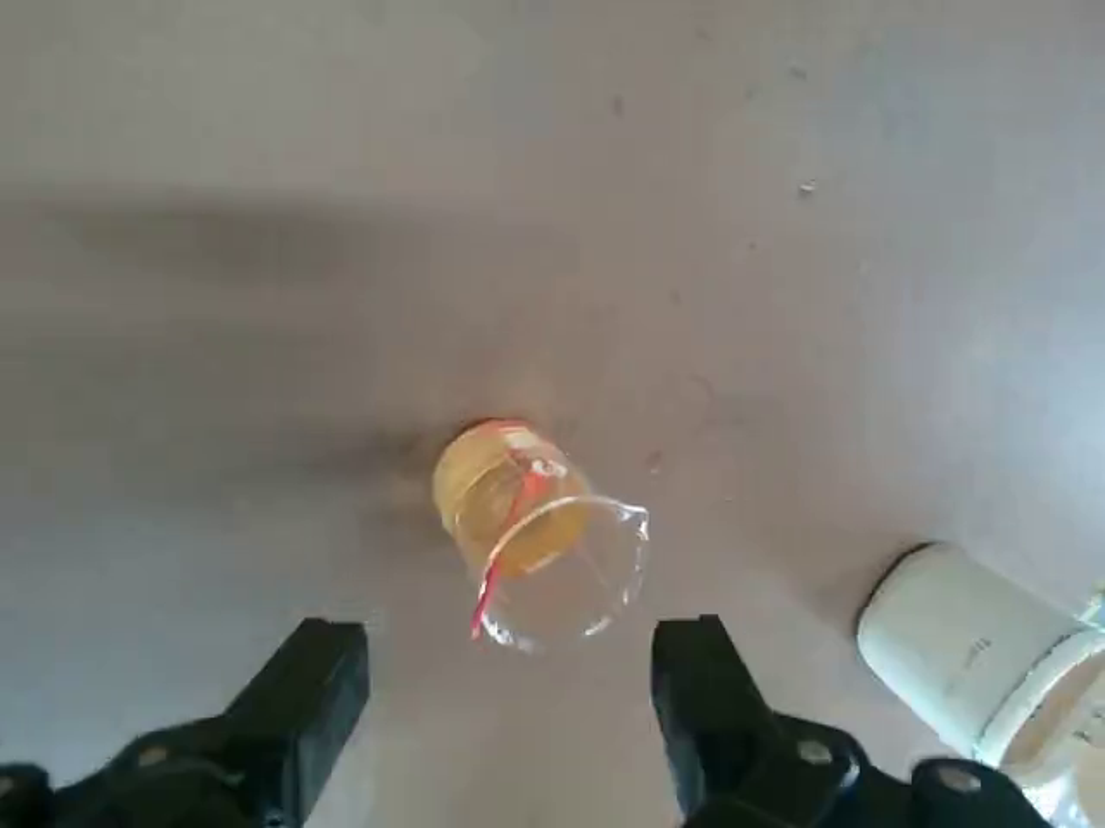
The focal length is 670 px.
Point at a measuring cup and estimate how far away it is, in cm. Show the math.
Position in the image: (549, 547)
Opposite edges: (517, 422), (577, 637)
Size in pixels = √((577 - 517)² + (637 - 422)²) = 223 px
Real size ≈ 10.9 cm
Depth = focal length · real size / size in pixels = 670 · 10.9 / 223 = 32.7 cm
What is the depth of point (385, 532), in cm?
34.9
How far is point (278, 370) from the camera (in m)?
0.30
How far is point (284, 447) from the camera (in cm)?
31.1
